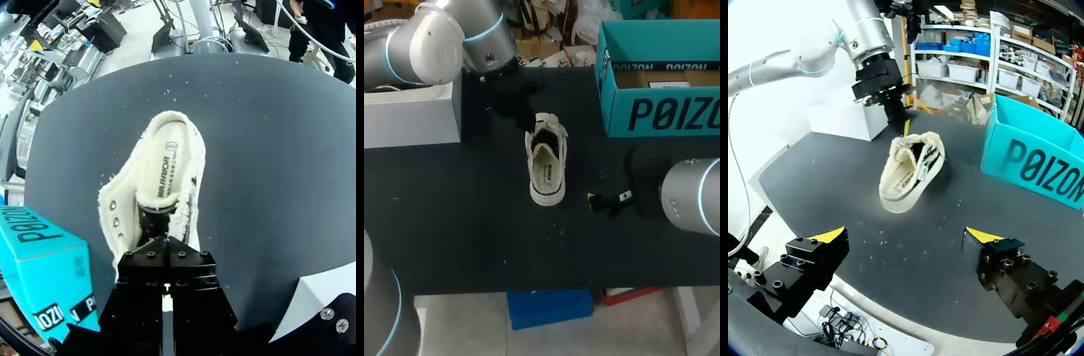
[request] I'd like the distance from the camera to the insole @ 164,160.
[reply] 188 mm
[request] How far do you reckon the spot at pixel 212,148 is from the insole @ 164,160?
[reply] 68 mm
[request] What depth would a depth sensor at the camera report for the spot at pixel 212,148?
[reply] 206 mm
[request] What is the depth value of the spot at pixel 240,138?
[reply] 197 mm
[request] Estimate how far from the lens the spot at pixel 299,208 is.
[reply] 163 mm
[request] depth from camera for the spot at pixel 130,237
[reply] 152 mm
